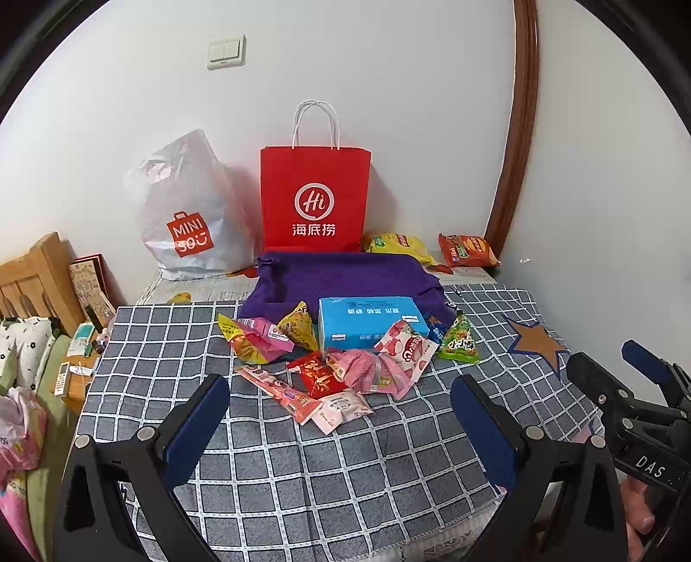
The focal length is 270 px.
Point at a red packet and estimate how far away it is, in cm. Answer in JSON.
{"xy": [318, 377], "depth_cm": 33.4}
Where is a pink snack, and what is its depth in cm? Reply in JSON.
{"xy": [344, 407], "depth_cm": 29.9}
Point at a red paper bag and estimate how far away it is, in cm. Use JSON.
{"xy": [313, 188], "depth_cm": 52.2}
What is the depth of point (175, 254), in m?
0.493
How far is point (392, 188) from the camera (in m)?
0.648
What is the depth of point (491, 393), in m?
0.331
